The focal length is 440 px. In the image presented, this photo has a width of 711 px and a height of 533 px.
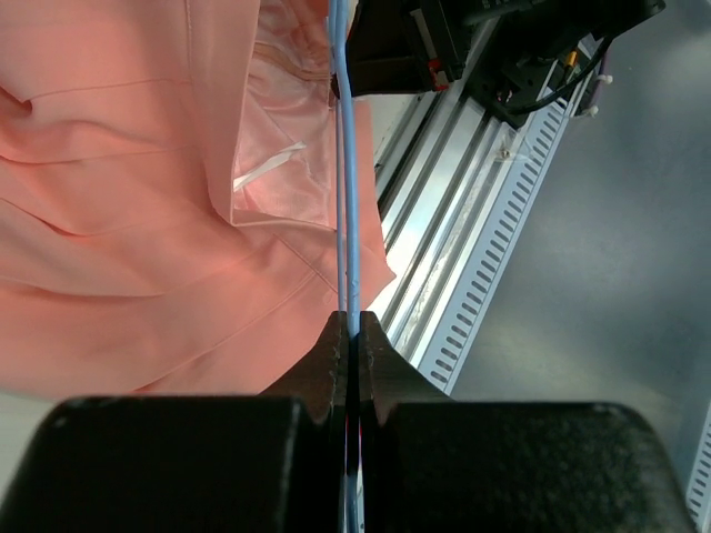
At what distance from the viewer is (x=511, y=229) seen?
1.364 feet

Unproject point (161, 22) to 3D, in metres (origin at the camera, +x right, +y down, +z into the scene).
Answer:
(-0.117, -0.146, 0.253)

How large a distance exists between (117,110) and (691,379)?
0.632 metres

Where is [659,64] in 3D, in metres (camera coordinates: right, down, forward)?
(0.361, -0.247, 0.517)

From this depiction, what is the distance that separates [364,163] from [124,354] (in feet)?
0.694

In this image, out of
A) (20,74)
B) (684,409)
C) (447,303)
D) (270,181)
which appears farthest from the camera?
(684,409)

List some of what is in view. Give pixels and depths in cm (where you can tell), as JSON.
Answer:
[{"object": "hanger", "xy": [343, 167]}, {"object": "skirt", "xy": [122, 222], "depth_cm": 26.3}]

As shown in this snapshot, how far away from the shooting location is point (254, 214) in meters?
0.283

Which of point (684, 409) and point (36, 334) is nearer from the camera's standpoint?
point (36, 334)

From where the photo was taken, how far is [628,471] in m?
0.031

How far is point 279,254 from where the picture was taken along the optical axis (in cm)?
29.7

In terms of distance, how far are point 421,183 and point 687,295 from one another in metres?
0.373

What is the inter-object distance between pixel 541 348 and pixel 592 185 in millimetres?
185

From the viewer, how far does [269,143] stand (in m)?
0.296

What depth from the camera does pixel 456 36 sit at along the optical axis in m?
0.231

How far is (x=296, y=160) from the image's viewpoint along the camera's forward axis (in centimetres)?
30.9

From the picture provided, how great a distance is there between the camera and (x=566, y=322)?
43.5 centimetres

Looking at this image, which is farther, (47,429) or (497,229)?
(497,229)
